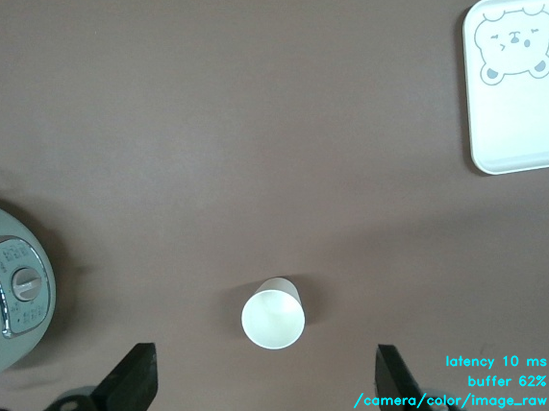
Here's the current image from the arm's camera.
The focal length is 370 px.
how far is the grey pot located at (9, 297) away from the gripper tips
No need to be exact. Approximately 405 millimeters.
